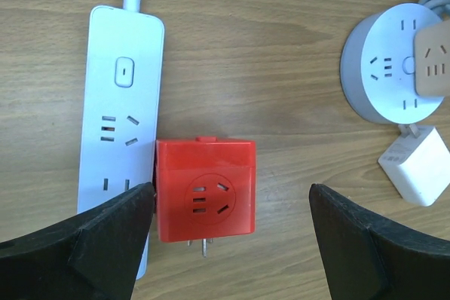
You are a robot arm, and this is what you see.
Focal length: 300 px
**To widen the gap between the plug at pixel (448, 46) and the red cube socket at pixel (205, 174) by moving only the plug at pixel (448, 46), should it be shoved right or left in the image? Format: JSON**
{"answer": "right"}

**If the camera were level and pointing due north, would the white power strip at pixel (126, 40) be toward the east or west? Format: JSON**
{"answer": "west"}

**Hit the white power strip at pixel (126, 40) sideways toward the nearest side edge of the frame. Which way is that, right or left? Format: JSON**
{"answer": "left"}

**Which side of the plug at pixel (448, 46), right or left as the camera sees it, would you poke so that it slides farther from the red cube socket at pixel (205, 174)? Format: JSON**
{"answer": "left"}

